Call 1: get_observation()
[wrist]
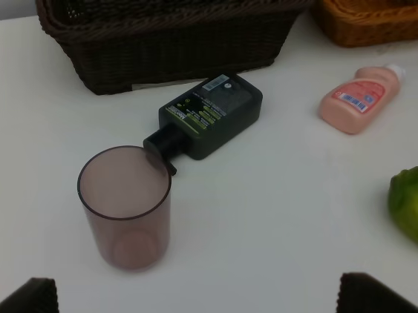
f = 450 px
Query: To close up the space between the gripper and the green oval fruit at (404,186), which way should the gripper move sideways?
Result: right
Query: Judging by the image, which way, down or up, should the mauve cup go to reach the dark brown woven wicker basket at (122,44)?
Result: up
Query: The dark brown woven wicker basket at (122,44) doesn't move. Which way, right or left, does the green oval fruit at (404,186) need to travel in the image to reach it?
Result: left
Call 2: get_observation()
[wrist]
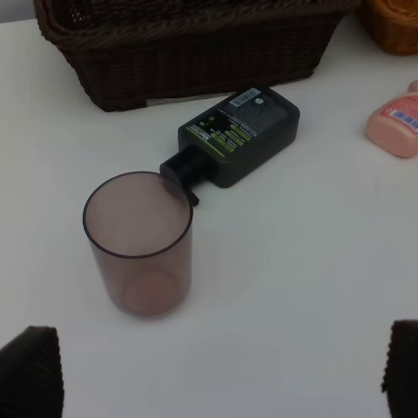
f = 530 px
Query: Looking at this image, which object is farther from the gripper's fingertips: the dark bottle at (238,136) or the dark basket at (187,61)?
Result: the dark basket
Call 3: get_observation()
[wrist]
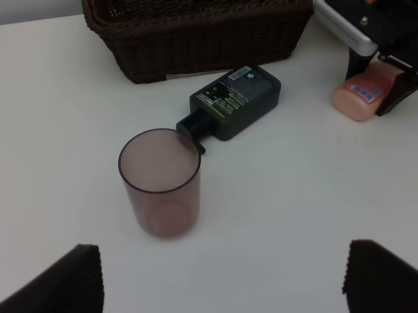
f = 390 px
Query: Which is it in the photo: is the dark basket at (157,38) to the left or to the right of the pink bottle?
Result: left
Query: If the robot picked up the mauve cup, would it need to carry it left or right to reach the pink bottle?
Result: right
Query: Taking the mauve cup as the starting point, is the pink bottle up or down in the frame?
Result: up
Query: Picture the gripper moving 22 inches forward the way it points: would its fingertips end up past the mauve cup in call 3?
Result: yes
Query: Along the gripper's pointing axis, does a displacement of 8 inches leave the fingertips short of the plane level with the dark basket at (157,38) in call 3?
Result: yes
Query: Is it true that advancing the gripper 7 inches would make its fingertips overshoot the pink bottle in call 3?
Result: no
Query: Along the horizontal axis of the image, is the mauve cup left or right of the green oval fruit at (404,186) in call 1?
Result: left
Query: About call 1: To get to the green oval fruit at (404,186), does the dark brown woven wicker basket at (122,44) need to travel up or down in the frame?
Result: down
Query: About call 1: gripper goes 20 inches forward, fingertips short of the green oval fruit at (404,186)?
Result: no
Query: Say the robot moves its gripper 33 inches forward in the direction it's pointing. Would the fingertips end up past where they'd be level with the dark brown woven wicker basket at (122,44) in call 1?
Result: yes
